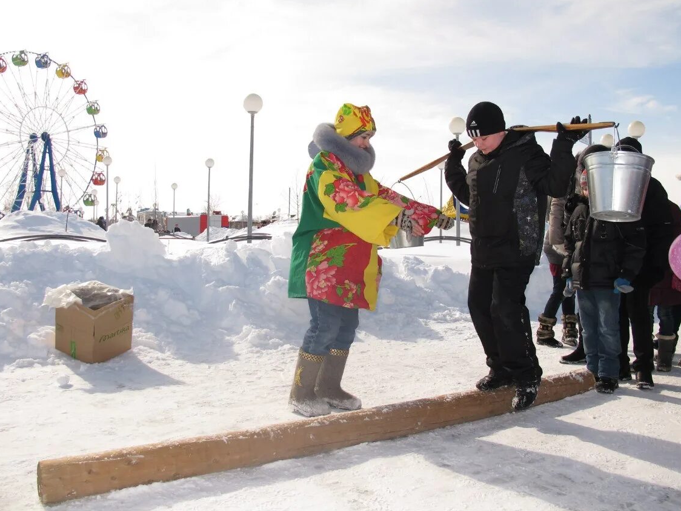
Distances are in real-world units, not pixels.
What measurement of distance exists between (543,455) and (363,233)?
1.30 metres

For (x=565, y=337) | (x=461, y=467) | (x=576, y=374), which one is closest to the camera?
(x=461, y=467)

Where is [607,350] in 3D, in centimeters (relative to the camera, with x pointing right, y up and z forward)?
(174, -62, 387)

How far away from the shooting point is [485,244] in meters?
3.31

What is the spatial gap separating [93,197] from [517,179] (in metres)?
28.6

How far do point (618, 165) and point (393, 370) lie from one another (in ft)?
7.24

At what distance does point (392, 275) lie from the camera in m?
6.87

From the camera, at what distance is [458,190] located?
3.68 m

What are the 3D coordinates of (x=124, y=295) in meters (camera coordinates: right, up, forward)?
(-1.65, -0.31, 4.46)

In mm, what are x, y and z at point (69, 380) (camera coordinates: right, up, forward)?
(-1743, -802, 3738)

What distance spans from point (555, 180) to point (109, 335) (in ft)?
10.3

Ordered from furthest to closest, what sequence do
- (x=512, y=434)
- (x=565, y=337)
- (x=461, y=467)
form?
(x=565, y=337)
(x=512, y=434)
(x=461, y=467)

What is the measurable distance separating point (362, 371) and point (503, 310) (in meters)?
1.46

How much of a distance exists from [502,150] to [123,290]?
3046 millimetres

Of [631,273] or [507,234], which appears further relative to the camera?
[631,273]

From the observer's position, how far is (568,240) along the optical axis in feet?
14.0

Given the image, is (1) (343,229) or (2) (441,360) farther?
(2) (441,360)

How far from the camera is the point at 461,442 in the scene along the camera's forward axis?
9.01ft

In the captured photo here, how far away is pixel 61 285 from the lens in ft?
16.7

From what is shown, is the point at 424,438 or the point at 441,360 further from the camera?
the point at 441,360

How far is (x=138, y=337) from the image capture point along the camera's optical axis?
474 cm

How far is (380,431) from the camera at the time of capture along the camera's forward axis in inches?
106

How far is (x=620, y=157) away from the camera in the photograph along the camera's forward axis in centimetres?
306
